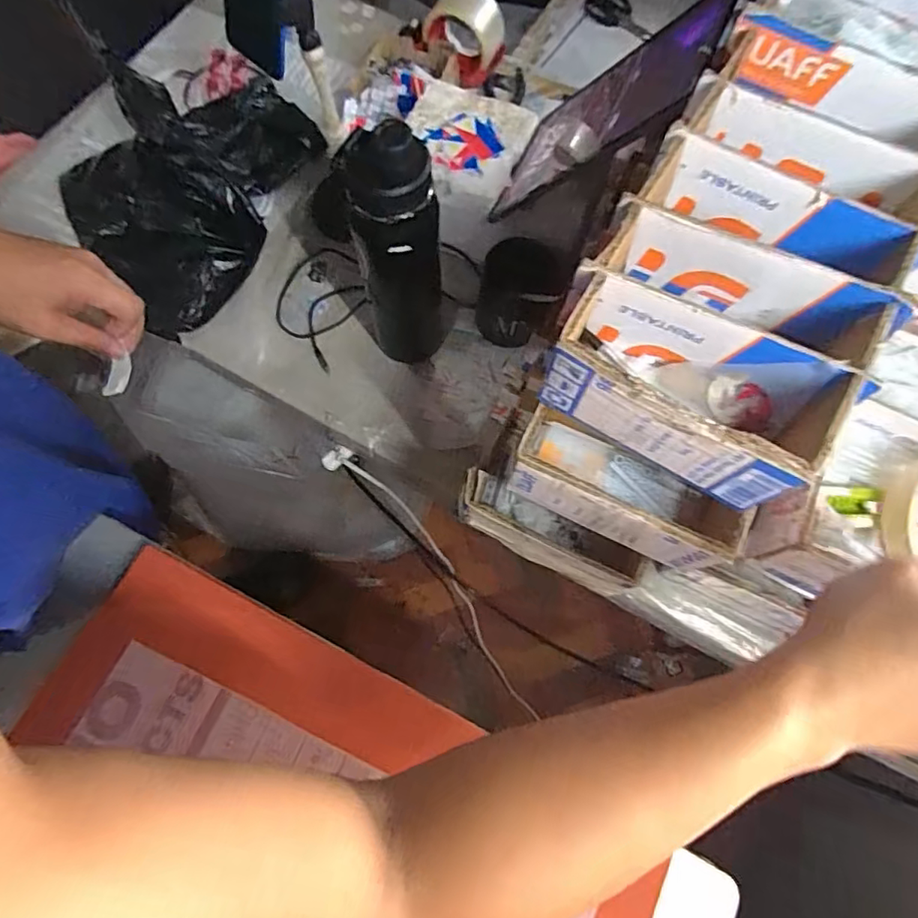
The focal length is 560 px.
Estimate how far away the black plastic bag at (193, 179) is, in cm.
64.1
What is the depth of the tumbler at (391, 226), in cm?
52.6
